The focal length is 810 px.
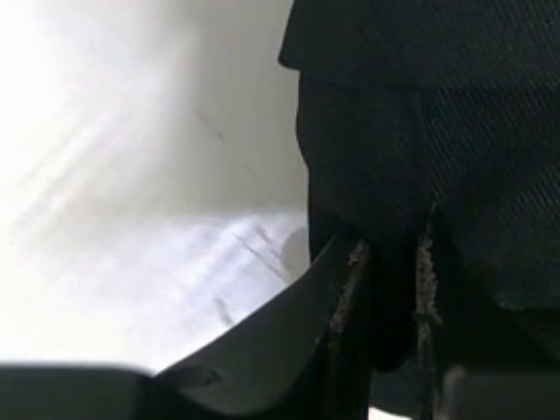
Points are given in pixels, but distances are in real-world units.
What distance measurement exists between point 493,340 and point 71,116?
0.083m

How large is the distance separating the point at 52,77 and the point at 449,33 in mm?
63

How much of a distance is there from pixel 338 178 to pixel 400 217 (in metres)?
0.012

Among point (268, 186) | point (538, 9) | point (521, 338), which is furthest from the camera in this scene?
point (268, 186)

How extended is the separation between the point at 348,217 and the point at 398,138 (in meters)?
0.016

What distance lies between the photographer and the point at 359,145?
0.131 meters

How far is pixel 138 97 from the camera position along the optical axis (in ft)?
0.456

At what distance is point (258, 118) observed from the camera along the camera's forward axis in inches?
5.68

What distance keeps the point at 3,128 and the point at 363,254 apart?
0.062m

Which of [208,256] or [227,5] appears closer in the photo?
[227,5]

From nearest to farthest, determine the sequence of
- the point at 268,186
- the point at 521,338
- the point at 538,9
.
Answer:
the point at 521,338, the point at 538,9, the point at 268,186

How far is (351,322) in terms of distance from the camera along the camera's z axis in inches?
3.67

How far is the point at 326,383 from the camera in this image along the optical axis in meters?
0.074

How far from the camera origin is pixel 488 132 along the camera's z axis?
5.41 inches

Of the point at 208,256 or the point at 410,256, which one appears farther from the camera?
the point at 208,256

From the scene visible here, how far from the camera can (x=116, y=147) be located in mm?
143

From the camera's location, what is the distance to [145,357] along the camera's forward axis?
0.544 ft

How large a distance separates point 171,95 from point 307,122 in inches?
0.92

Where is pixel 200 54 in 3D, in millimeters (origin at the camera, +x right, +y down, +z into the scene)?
(-13, -26, 137)

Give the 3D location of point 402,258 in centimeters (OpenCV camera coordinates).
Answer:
(2.0, 0.8, 12.9)

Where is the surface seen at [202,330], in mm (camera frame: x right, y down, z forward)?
(-14, 23, 165)

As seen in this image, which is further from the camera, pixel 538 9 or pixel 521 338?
pixel 538 9

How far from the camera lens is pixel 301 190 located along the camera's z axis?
6.01 inches
